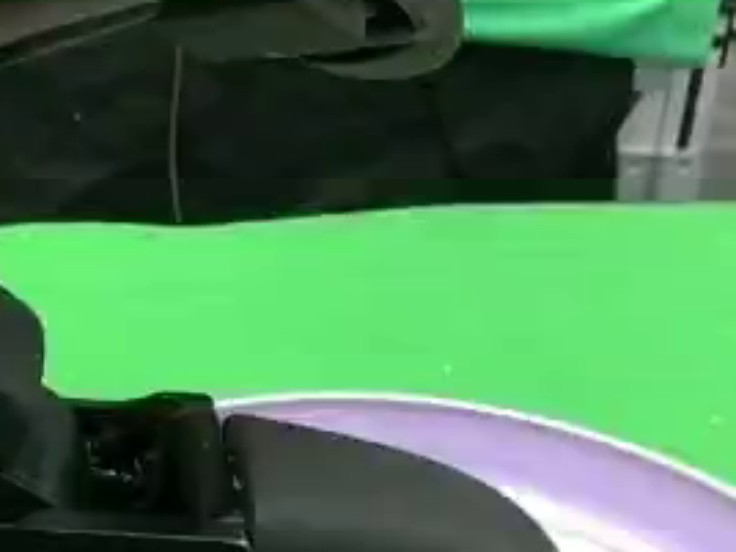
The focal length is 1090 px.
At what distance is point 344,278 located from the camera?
43.8cm

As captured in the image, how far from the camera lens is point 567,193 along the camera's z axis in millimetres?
942

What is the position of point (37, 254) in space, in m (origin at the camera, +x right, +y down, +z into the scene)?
(-0.134, -0.009, 0.427)

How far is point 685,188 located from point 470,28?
0.844 feet

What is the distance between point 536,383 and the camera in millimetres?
366

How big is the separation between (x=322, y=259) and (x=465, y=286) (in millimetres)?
61

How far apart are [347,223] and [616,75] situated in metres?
0.482

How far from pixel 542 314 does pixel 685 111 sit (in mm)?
584

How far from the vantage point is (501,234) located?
1.663 ft

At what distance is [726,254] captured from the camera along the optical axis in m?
0.507

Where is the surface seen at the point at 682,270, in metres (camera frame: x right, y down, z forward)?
(0.134, -0.002, 0.483)

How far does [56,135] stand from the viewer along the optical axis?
78.2cm

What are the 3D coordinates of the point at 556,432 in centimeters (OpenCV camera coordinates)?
(4.4, 3.7, 26.2)

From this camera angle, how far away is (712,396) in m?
0.367

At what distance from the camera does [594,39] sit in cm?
88.0

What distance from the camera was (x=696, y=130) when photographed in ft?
3.151
